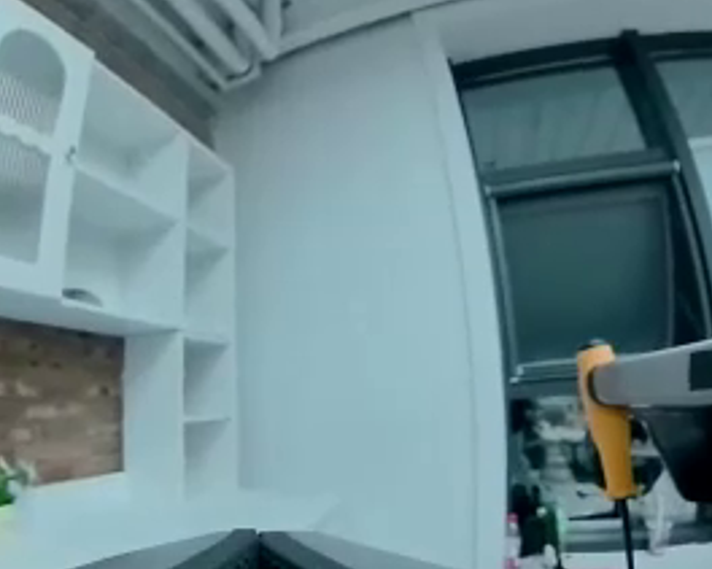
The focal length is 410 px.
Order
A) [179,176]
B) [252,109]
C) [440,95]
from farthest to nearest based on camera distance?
[252,109], [440,95], [179,176]

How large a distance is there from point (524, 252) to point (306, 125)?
109.3cm

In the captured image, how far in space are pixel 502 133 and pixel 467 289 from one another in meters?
0.937

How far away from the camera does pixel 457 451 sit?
1.341 metres

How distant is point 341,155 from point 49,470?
1.584 m

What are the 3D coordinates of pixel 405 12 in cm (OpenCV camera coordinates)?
(29.0, -130.0, 185.0)

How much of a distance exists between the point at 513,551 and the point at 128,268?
161.5 centimetres

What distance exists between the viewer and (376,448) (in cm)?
139.0

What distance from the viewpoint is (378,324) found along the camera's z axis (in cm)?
150.9

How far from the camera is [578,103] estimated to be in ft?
6.250

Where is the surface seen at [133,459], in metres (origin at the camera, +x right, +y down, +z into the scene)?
(-0.625, 0.509, 0.987)

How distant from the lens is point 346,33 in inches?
75.48

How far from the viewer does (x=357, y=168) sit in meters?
1.702

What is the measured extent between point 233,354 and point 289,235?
60.0 cm

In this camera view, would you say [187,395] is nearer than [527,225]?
Yes

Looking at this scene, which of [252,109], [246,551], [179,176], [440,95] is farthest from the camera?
[252,109]

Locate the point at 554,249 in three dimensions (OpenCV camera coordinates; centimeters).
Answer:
(83.6, -15.4, 173.5)

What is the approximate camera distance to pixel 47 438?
832 millimetres

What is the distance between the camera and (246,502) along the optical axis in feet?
3.429

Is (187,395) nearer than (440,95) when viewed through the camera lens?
Yes

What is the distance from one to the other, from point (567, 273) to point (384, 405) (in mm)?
950

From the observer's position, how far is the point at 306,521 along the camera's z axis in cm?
90.4

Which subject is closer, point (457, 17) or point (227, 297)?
point (227, 297)
